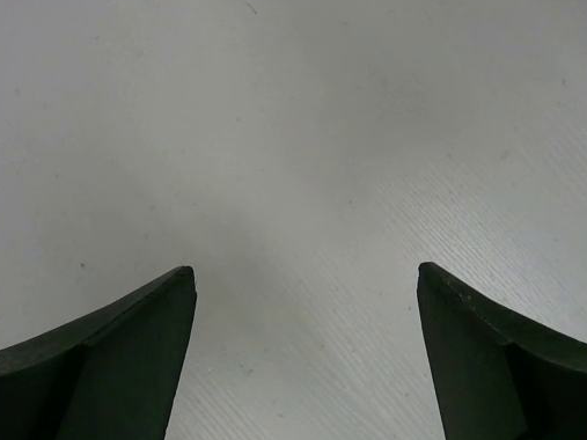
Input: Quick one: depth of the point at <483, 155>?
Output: 30.1 cm
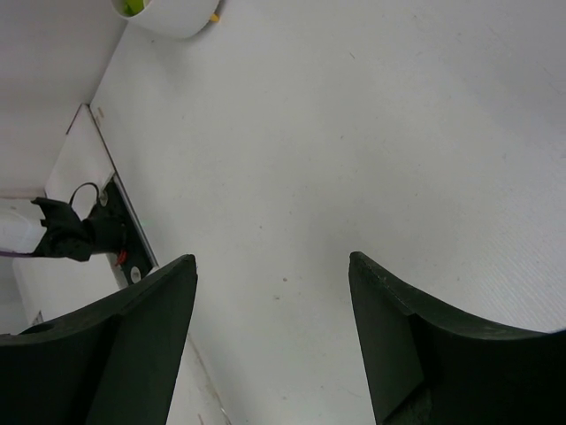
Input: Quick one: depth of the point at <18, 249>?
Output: 46.8 cm
